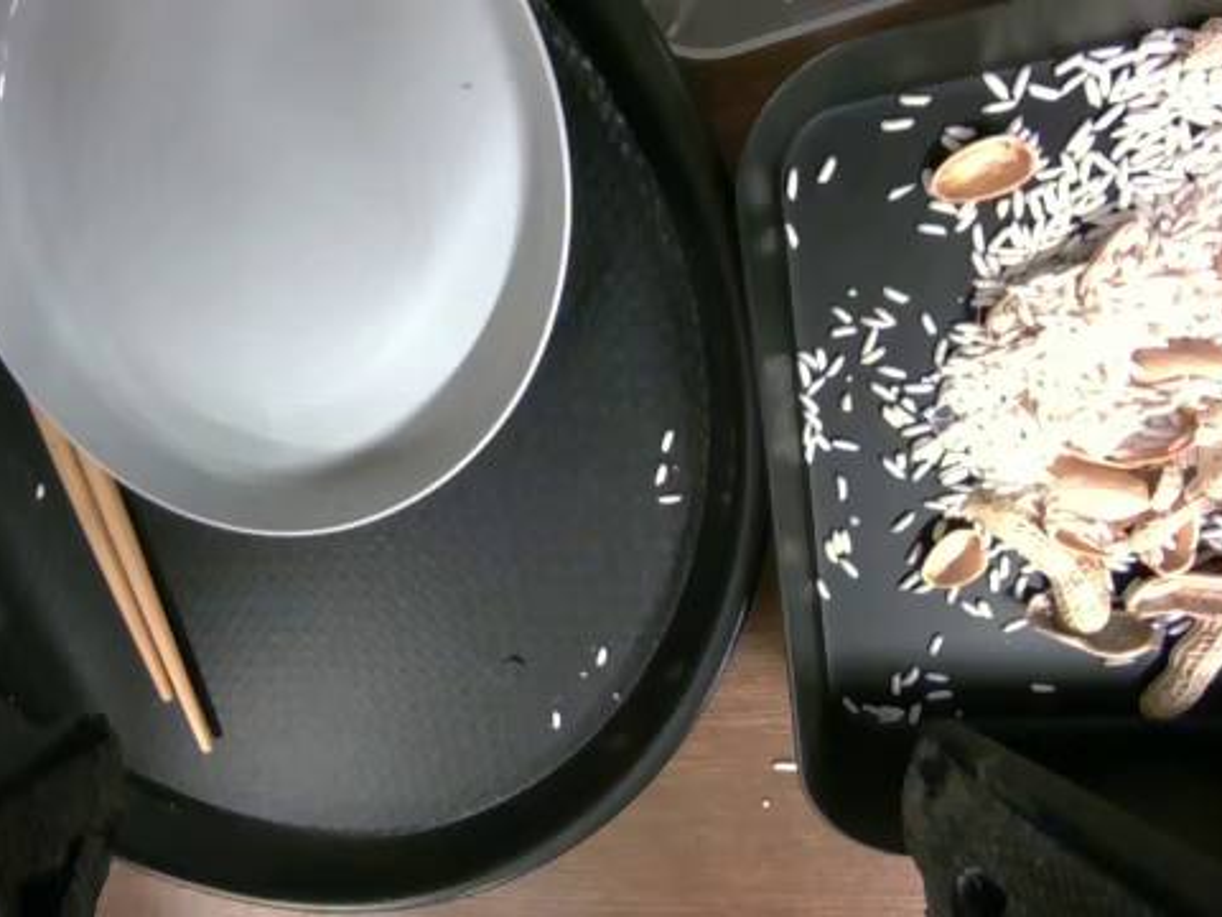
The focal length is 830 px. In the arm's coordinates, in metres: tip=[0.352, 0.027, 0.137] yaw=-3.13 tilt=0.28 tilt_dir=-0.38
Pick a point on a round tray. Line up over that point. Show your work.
Round tray: at (395, 640)
Spot straight below the gripper: (645, 425)
Error right in the picture ≈ -0.078 m
Error up in the picture ≈ -0.080 m
Picture right, in the arm's axes = (cos(yaw), sin(yaw)) = (cos(-3.13), sin(-3.13)) = (-1.000, -0.012)
Picture up, in the arm's axes = (-sin(yaw), cos(yaw)) = (0.012, -1.000)
Move = error right * picture right + error up * picture up = -0.078 * (-1.000, -0.012) + (-0.080) * (0.012, -1.000) = (0.077, 0.081) m
New position = tip + move = (0.352, 0.027) + (0.077, 0.081) = (0.429, 0.108) m
Distance to move = sqrt(0.077^2 + 0.081^2) = 0.112 m
Lined up to begin with (within 0.02 m)? 0.112 >= 0.02, so no
